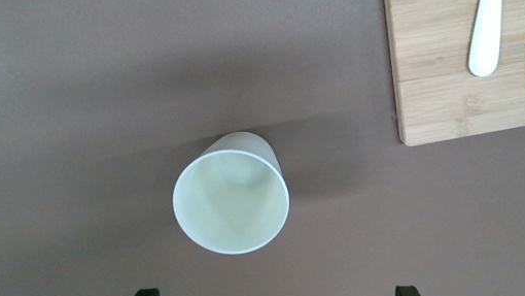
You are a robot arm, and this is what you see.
Does the gripper lie to the right of the white cup in the frame? Write 1 for yes and 0 for no. 1
Does moving the gripper forward 80 mm result in the fingertips stopping short of the white cup? Write 1 for yes and 0 for no. 1
